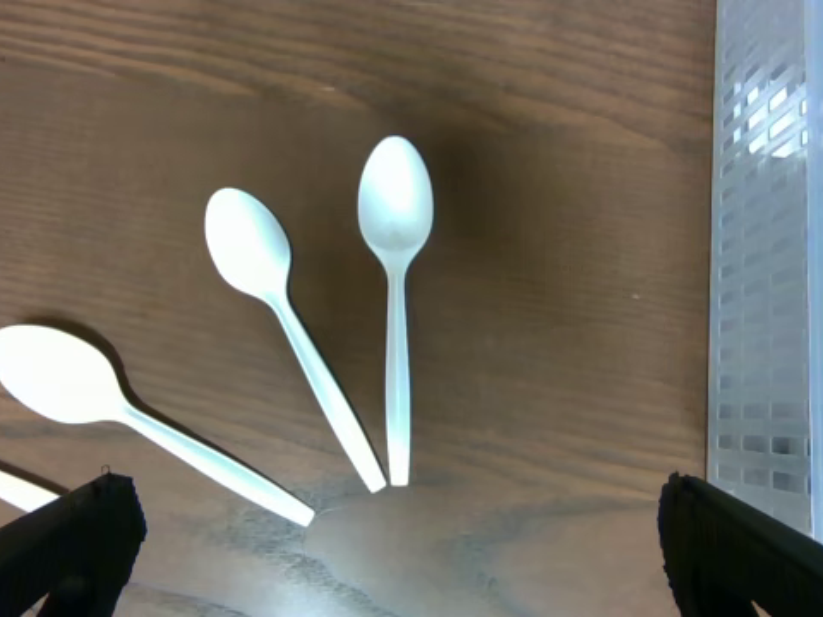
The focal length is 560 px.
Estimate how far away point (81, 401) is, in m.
0.259
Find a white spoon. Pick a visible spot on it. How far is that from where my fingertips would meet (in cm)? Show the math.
Where the fingertips would meet: pixel (388, 506), depth ≈ 9.5 cm
White spoon: pixel (395, 185), depth ≈ 27.8 cm
Ahead = object depth − fingertip depth = 27.8 − 9.5 = 18.3 cm
Right of the fingertips ≈ 0.1 cm
Down from the fingertips ≈ -9.5 cm
Straight-line distance = √(ahead² + right² + down²) = √(18.3² + 0.1² + (-9.5)²) = 20.6 cm
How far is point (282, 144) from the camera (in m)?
0.290
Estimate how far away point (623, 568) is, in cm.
25.6
